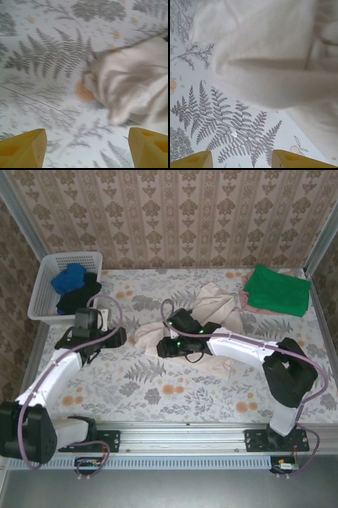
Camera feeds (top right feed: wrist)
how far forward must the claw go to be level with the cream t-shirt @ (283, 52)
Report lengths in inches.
3.8 in
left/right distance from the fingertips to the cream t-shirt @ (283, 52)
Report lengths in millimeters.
right by 41 mm
